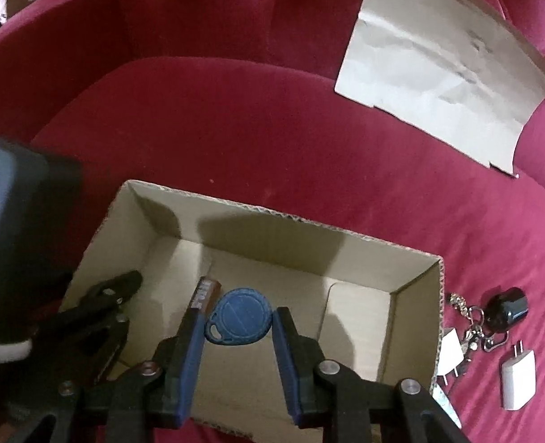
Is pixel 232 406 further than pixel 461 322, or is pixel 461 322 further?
pixel 461 322

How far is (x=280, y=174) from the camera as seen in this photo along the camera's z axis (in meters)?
0.26

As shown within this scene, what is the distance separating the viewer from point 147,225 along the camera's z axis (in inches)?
7.85

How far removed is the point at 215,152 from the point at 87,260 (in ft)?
0.54

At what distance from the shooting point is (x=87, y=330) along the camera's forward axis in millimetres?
105

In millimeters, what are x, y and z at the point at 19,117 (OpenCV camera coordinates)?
(-346, -161, 243)

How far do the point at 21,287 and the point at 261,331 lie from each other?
9.8 cm

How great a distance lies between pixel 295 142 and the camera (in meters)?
0.28

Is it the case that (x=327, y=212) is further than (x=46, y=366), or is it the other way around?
(x=327, y=212)

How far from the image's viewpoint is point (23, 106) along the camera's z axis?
244 millimetres

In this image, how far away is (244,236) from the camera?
183mm

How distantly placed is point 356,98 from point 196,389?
14.09 inches

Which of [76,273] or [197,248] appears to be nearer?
[76,273]

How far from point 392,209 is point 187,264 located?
191 mm

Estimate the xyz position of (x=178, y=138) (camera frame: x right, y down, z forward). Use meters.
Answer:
(-0.098, -0.091, 0.273)

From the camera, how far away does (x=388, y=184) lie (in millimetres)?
259

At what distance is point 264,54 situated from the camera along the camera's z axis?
0.37 metres

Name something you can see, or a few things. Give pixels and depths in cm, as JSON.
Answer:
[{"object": "blue key fob", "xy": [242, 316], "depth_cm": 11.9}]
